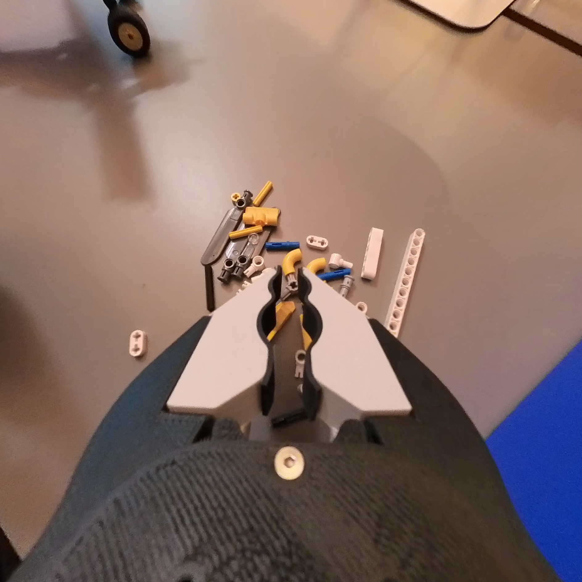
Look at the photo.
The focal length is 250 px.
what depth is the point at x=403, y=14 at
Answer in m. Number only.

0.263

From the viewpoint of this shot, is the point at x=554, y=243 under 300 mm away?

yes

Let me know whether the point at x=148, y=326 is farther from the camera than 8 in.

no

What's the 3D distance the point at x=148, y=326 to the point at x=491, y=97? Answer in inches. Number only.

13.8

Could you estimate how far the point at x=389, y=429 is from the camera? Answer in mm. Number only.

59

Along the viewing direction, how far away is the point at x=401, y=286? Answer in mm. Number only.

164

